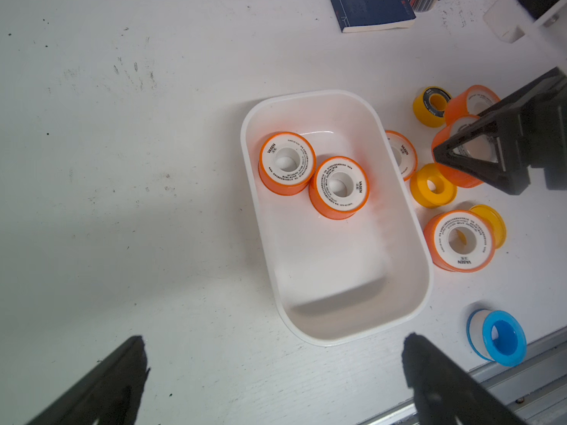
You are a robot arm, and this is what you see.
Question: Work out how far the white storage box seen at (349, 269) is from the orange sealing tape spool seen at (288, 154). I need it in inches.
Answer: Straight line: 6.0 inches.

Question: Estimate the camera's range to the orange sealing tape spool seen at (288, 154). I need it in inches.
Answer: Approximately 12.8 inches.

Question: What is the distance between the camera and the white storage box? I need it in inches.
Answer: 12.2 inches.

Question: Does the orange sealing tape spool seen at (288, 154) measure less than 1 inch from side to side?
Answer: No.

